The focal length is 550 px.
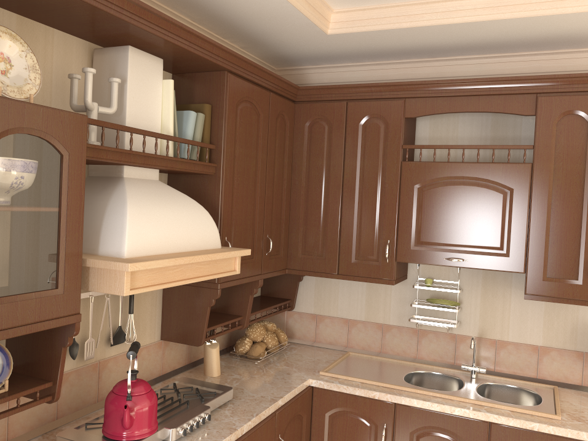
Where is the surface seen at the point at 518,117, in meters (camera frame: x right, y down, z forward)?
(1.15, -0.53, 2.82)

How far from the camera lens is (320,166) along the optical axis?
294 cm

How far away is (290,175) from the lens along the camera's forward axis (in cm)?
298

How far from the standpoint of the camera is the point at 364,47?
2.81 m

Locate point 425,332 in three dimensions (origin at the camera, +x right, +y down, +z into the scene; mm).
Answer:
(725, 615, 3009)

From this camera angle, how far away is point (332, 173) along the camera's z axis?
114 inches

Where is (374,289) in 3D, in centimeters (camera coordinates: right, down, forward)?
(46, 39, 313)

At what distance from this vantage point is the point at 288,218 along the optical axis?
3.00m

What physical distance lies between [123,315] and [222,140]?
85 cm

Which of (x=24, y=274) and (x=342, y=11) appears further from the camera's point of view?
(x=342, y=11)

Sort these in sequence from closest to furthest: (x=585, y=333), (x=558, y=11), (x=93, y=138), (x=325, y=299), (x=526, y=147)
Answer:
(x=93, y=138) → (x=558, y=11) → (x=526, y=147) → (x=585, y=333) → (x=325, y=299)

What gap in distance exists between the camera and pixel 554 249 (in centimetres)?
249

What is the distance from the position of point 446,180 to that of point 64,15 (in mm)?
1814

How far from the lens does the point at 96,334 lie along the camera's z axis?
84.1 inches

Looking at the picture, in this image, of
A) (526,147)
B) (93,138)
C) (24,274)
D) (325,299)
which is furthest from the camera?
(325,299)

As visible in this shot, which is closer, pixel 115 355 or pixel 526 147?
pixel 115 355

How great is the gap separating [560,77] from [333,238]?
51.5 inches

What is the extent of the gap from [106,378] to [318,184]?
1.43m

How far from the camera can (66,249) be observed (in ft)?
5.18

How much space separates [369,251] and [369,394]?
712mm

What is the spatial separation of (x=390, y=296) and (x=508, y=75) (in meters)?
1.33

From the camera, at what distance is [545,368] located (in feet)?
9.09
